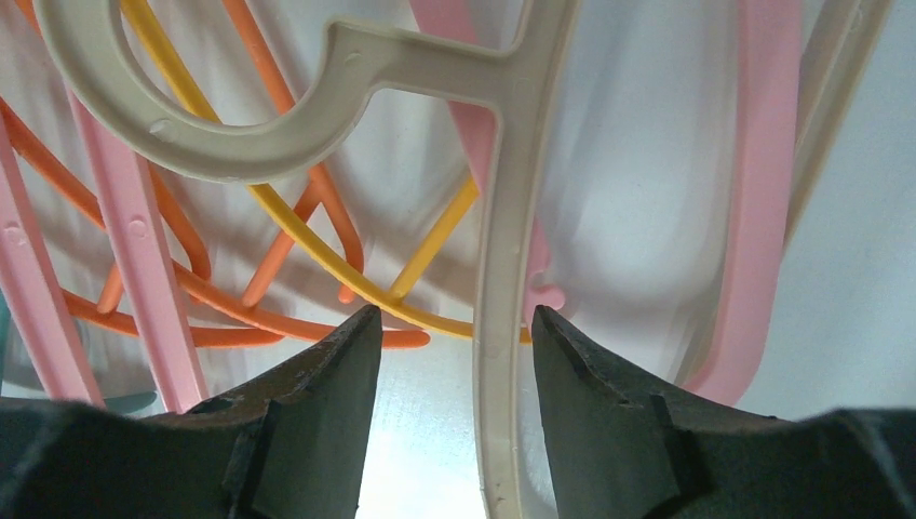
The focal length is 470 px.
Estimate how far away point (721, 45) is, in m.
0.158
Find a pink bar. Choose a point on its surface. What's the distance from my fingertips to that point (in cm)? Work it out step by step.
Where the fingertips would meet: at (456, 312), depth ≈ 14.9 cm
Pink bar: at (119, 168), depth ≈ 15.1 cm
Ahead = object depth - fingertip depth = 15.1 - 14.9 = 0.2 cm
Right of the fingertips ≈ -11.0 cm
Down from the fingertips ≈ -4.7 cm
Distance = sqrt(ahead^2 + right^2 + down^2) = sqrt(0.2^2 + (-11.0)^2 + (-4.7)^2) = 12.0 cm
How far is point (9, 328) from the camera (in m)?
0.200
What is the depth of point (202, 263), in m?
0.181
